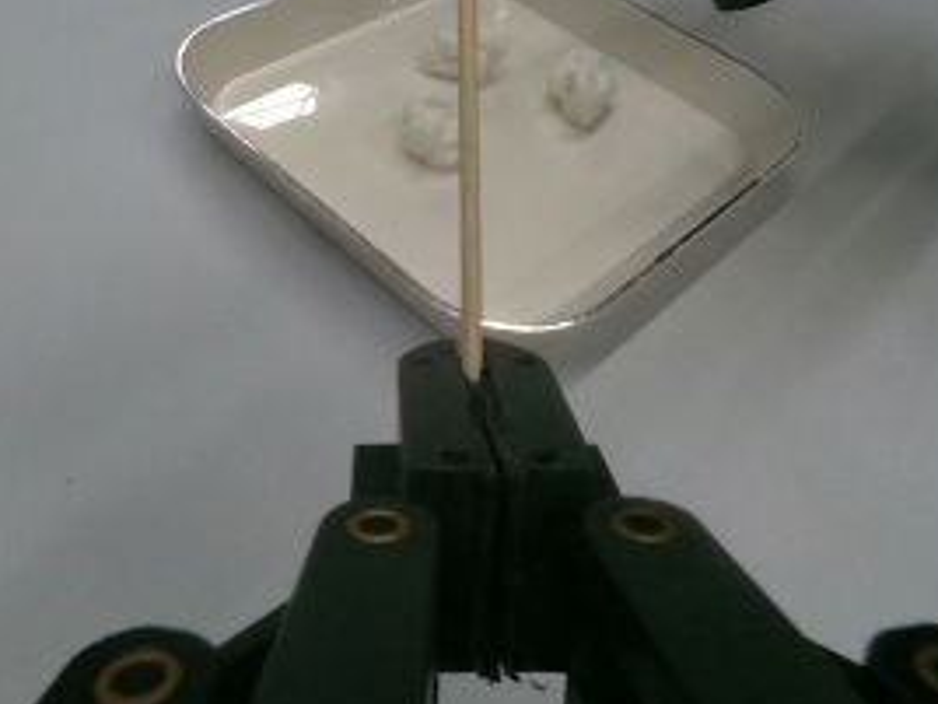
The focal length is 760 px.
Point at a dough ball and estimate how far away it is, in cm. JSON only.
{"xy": [582, 82], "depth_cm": 23.8}
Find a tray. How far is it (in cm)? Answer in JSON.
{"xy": [607, 197], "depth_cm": 22.5}
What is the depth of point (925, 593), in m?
0.16
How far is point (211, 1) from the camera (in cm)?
27.3
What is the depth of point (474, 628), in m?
0.08
